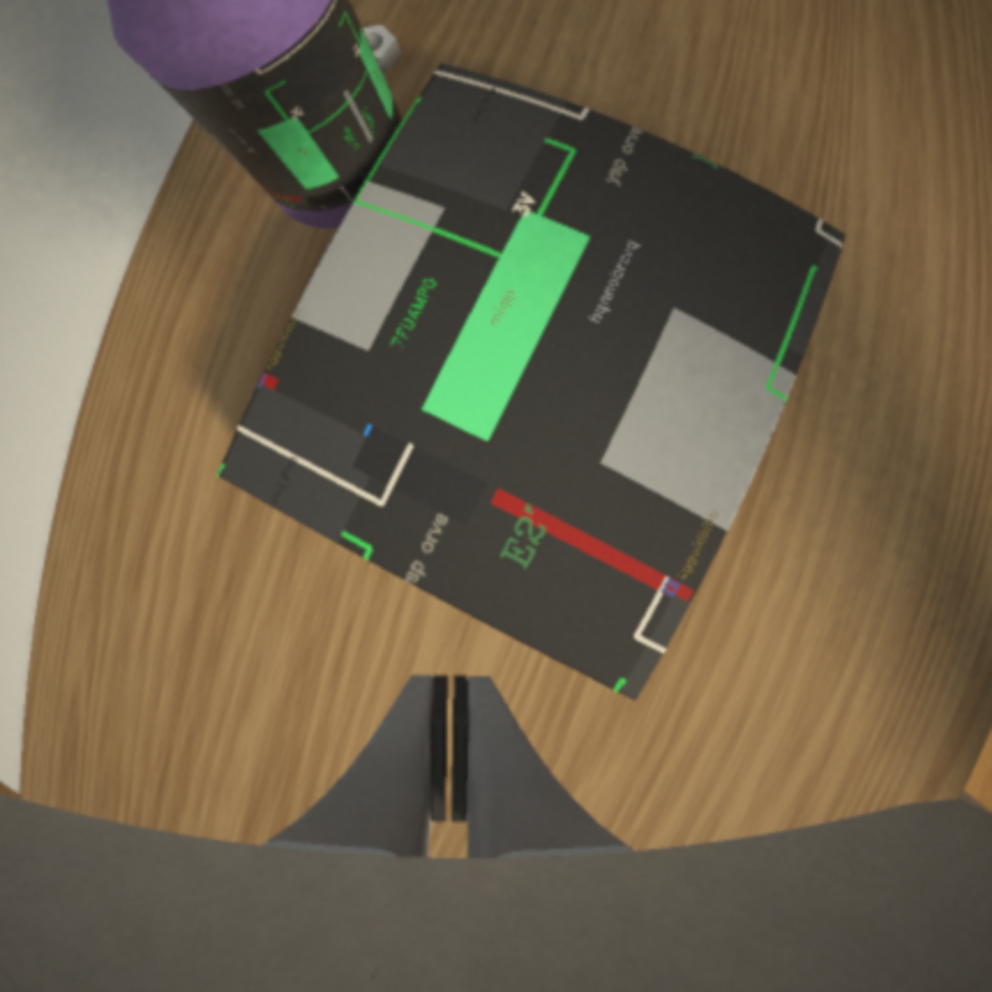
How far should the end effector advance along its axis to be level with the bottle, in cm?
about 4.8 cm
What is the current distance between the fingertips and the box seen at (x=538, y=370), in cm?
about 10.2 cm
Which one is closer to the fingertips here, the nut or point (x=783, y=566)?
point (x=783, y=566)
